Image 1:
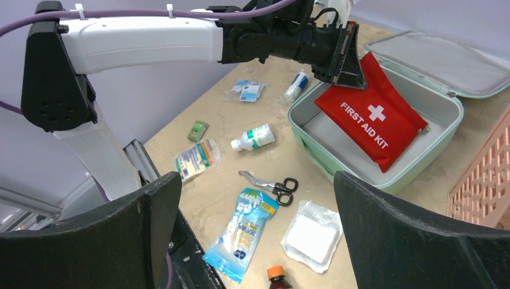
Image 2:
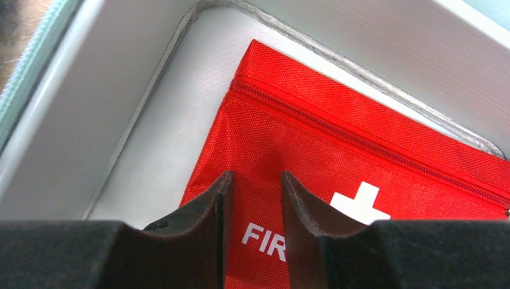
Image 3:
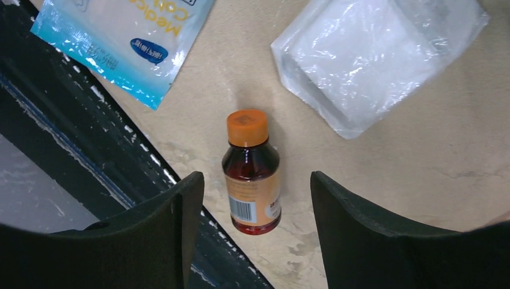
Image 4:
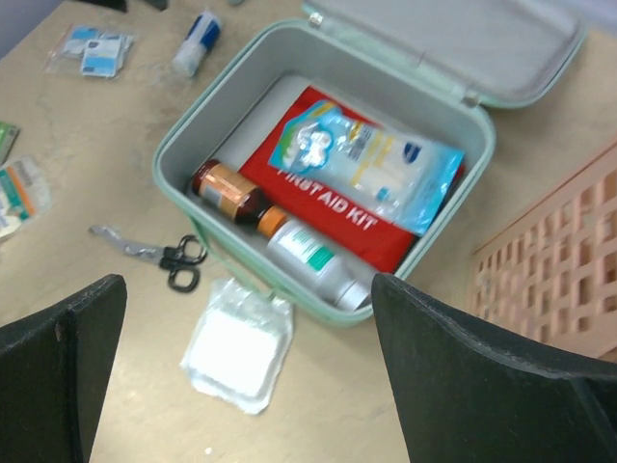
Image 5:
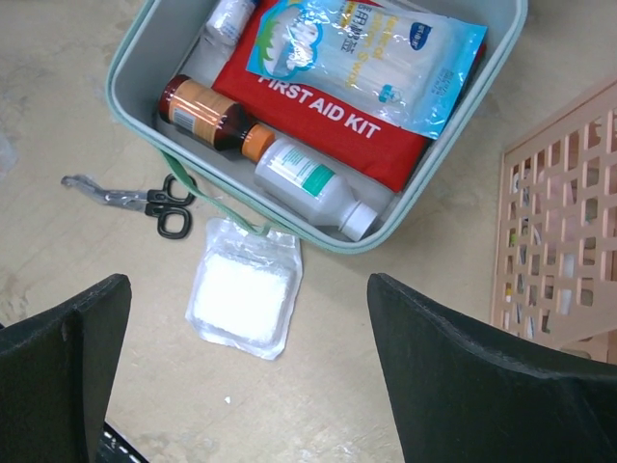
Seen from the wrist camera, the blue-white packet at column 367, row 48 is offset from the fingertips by 4 in right.
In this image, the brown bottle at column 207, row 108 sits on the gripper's left.
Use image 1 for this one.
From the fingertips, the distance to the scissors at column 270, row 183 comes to 17 in.
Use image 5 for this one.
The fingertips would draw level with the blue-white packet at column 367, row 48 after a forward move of 10 in.
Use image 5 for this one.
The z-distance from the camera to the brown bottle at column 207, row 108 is 14 in.
